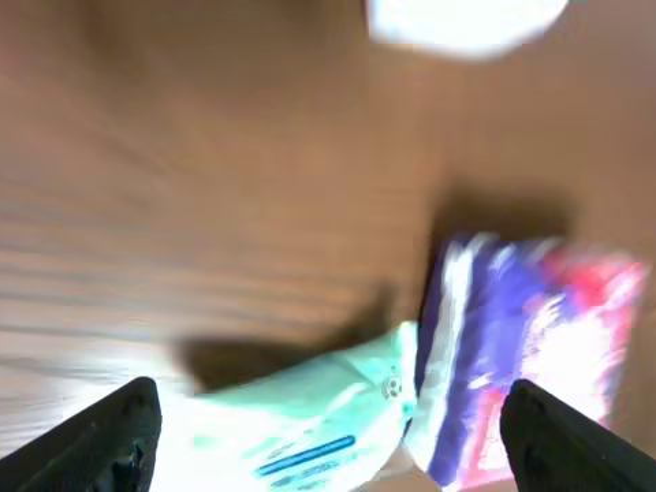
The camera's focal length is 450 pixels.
1. Can you tell how much farther the camera is from the surface at (596, 138) than from the purple packet at pixel (530, 357), in cm?
8.0cm
2. Report the depth value at the counter at pixel (93, 205). Report lengths in cm.
17.9cm
3. What's the range from the camera to the surface at (451, 62), in cm?
23.8cm
4. Which of these is closer to the viewer: the surface at (138, 412) or the surface at (258, 381)?
the surface at (138, 412)
5. Need to know if the surface at (100, 110) is further from the camera than the surface at (235, 216).
nope
